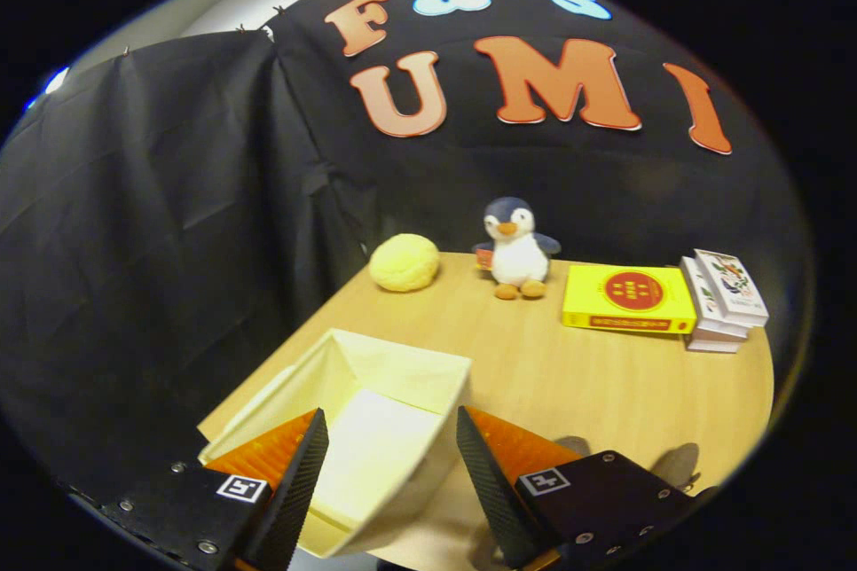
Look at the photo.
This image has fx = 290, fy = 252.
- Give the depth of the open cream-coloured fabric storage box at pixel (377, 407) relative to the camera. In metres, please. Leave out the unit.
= 0.413
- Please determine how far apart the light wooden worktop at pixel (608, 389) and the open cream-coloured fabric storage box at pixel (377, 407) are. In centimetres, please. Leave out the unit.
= 35.9
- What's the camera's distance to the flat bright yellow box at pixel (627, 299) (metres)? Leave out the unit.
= 0.396
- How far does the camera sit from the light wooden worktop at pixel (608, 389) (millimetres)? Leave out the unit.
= 320
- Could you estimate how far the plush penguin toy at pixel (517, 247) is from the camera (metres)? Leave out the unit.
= 0.557
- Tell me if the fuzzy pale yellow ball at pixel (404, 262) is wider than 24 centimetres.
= No
